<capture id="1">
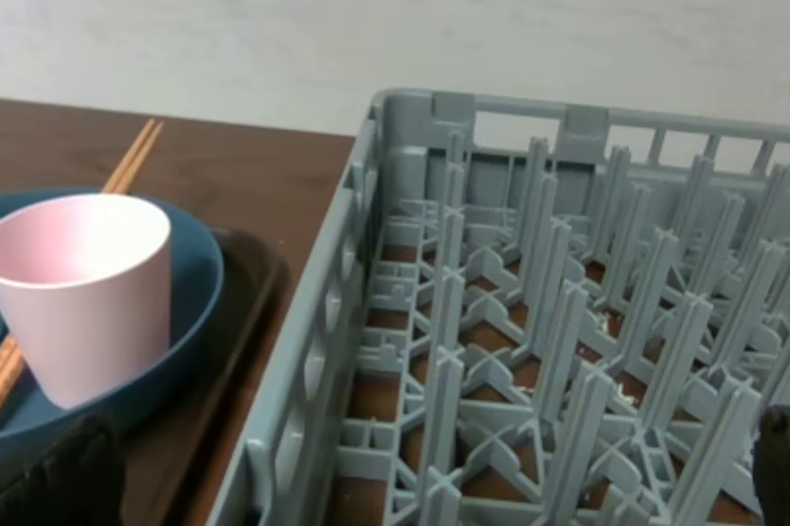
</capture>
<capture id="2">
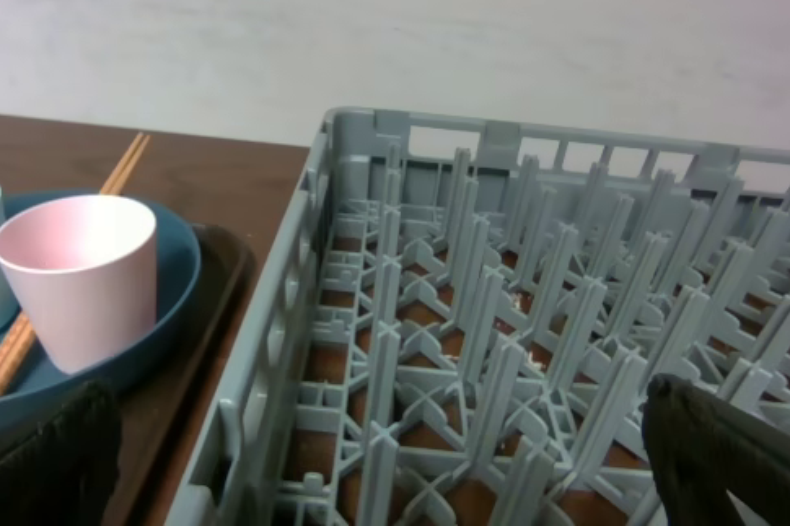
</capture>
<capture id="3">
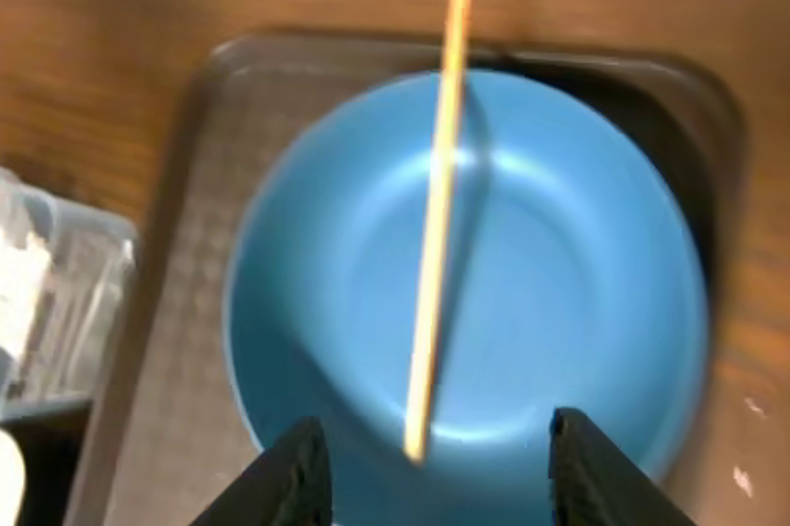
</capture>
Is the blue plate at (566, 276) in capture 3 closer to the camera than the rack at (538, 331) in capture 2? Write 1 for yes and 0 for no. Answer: 1
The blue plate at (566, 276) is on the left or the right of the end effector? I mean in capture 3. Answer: Right
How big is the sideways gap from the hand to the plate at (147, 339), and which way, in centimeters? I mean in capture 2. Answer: Left 11.8 centimeters
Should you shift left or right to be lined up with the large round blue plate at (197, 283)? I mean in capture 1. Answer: Left
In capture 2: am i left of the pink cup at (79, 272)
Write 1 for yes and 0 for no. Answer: 0
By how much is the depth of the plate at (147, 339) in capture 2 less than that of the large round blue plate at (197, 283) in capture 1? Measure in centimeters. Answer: 7.2 centimeters
